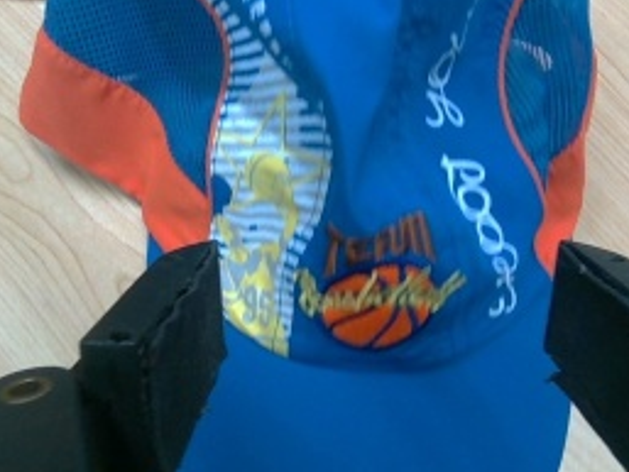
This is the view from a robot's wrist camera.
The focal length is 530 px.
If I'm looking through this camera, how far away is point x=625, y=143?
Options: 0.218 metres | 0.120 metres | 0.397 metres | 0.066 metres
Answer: 0.218 metres
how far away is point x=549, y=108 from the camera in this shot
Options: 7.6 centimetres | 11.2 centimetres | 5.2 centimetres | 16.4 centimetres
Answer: 16.4 centimetres
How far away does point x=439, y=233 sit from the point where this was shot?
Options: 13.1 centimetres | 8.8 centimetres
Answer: 13.1 centimetres
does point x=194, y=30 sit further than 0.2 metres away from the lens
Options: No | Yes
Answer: No
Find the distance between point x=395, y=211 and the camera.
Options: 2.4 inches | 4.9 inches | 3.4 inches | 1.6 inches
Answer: 4.9 inches
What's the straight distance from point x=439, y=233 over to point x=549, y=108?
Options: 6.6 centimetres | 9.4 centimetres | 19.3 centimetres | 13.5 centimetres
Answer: 6.6 centimetres
